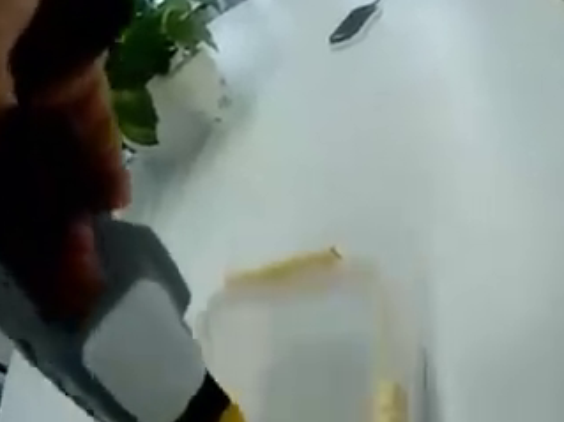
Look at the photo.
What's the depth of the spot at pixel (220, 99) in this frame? Depth: 0.493 metres.
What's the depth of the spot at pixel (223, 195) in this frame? Depth: 0.403 metres.
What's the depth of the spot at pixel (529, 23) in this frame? Depth: 0.306 metres.
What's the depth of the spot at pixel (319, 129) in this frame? Depth: 0.373 metres.
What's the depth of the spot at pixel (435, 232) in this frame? Depth: 0.218 metres.
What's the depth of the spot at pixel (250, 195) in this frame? Depth: 0.370 metres.
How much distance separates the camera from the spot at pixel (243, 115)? The spot at pixel (243, 115) sits about 0.518 metres away.
